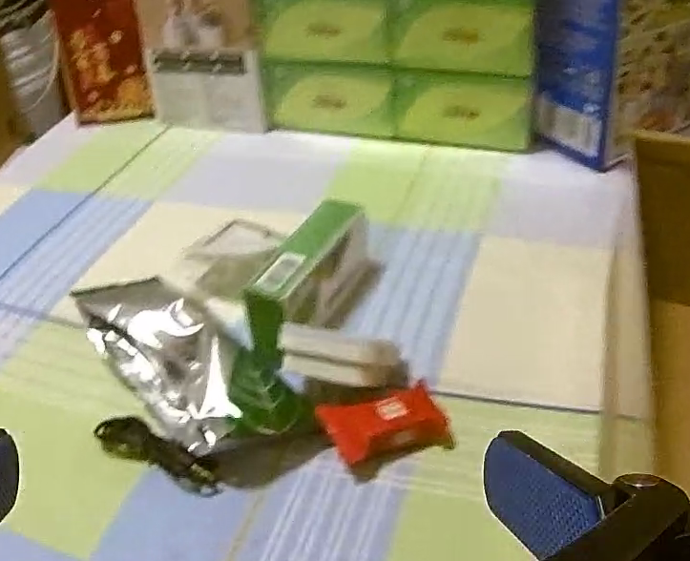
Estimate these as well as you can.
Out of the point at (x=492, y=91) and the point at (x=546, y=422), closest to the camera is the point at (x=546, y=422).
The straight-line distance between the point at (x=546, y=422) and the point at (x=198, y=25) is 49 cm.
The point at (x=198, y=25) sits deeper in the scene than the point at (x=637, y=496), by 57 cm.
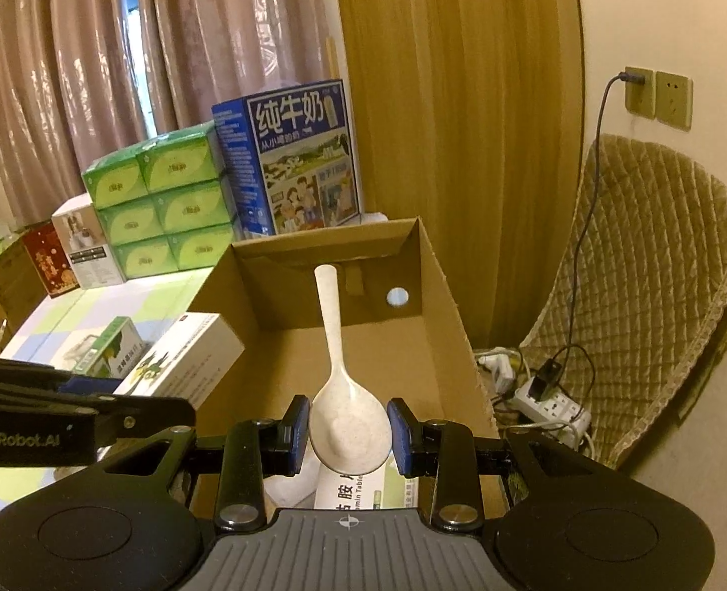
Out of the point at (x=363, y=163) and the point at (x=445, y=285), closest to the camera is the point at (x=445, y=285).
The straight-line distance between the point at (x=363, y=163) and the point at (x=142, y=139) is 116 cm.
